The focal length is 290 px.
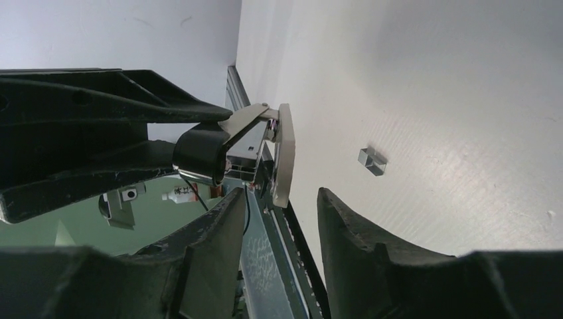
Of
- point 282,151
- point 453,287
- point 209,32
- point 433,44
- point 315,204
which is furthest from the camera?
point 209,32

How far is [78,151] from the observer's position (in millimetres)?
177

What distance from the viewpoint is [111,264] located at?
35 millimetres

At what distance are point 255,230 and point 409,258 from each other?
671mm

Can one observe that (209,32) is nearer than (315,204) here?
No

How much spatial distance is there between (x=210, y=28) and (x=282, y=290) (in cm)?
63.2

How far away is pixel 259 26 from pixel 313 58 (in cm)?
22.8

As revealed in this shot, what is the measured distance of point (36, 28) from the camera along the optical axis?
59.9 centimetres

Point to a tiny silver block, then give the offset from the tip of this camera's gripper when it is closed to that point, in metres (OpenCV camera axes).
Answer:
(372, 161), offset (0.086, -0.015, 0.123)

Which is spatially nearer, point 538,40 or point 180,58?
point 538,40

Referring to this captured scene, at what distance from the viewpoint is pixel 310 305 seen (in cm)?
44.5

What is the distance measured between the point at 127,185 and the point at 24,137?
0.06m

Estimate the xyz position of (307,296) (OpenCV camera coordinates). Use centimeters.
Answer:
(3.7, 21.7, 45.0)

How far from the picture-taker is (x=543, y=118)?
14.5 cm

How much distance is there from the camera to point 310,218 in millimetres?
417

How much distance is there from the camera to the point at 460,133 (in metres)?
0.19

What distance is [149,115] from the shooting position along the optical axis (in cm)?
16.3

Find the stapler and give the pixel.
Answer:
[265,151]

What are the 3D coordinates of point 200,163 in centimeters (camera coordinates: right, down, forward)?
(-4.2, 0.2, 14.4)
